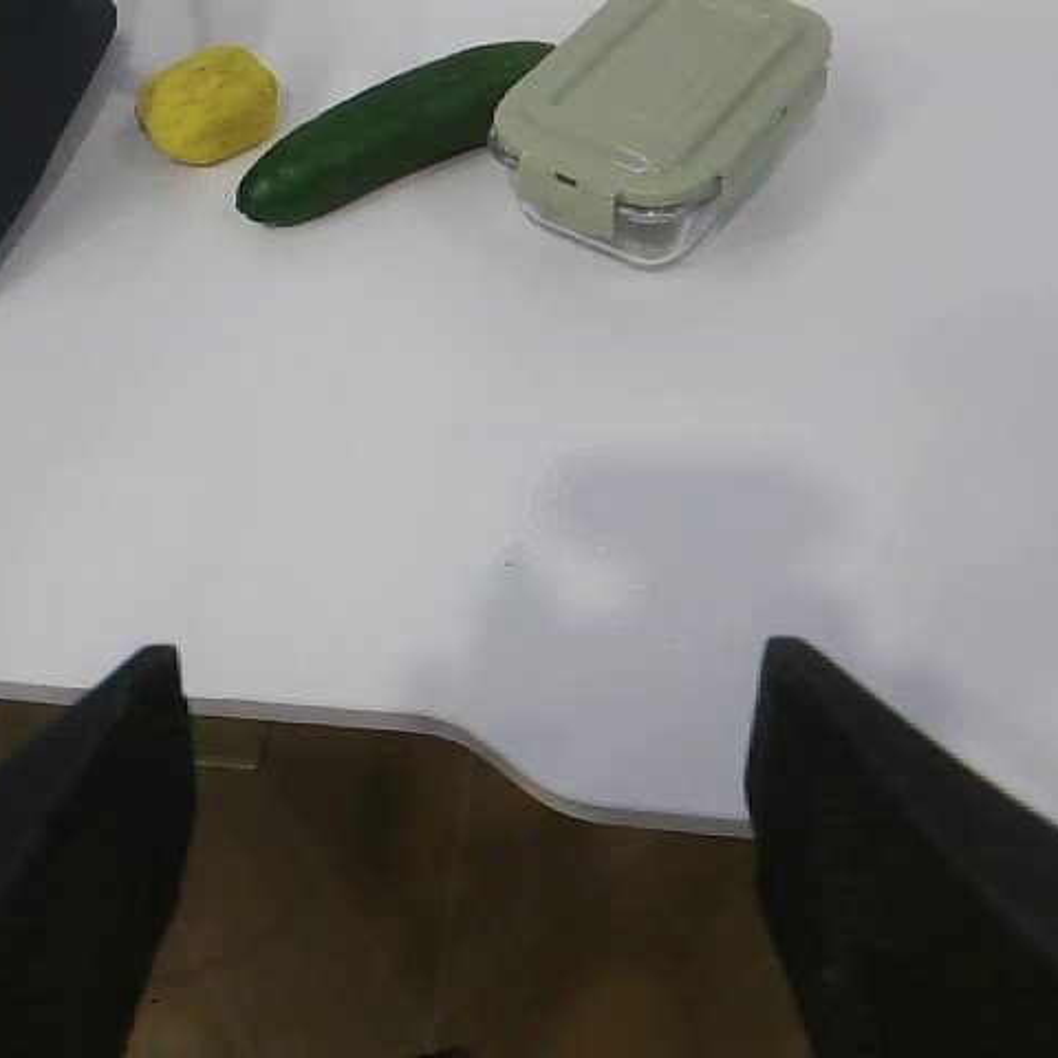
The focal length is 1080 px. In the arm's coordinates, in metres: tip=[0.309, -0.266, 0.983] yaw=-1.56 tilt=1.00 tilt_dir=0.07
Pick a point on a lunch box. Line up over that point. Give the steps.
Lunch box: pixel (662, 122)
Where the gripper would land: (531, 999)
Offset right in the picture: about 0.070 m
Offset up in the picture: about 0.311 m
Picture right, in the arm's axes = (cos(yaw), sin(yaw)) = (cos(-1.56), sin(-1.56)) = (0.011, -1.000)
Picture up, in the arm's axes = (-sin(yaw), cos(yaw)) = (1.000, 0.011)
Move = offset right * picture right + offset up * picture up = 0.070 * (0.011, -1.000) + 0.311 * (1.000, 0.011) = (0.312, -0.067) m
Target = tip + move = (0.309, -0.266) + (0.312, -0.067) = (0.621, -0.333) m
Length of the move = sqrt(0.312^2 + (-0.067)^2) = 0.319 m
Lined up to begin with (within 0.02 m)? 0.319 >= 0.02, so no
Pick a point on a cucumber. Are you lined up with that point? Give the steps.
Cucumber: pixel (393, 131)
Where the gripper would land: (531, 999)
Offset right in the picture: about -0.042 m
Offset up in the picture: about 0.356 m
Picture right, in the arm's axes = (cos(yaw), sin(yaw)) = (cos(-1.56), sin(-1.56)) = (0.011, -1.000)
Picture up, in the arm's axes = (-sin(yaw), cos(yaw)) = (1.000, 0.011)
Move = offset right * picture right + offset up * picture up = -0.042 * (0.011, -1.000) + 0.356 * (1.000, 0.011) = (0.356, 0.046) m
Target = tip + move = (0.309, -0.266) + (0.356, 0.046) = (0.665, -0.220) m
Length of the move = sqrt(0.356^2 + 0.046^2) = 0.359 m
Lined up (within 0.02 m)? 0.359 >= 0.02, so no
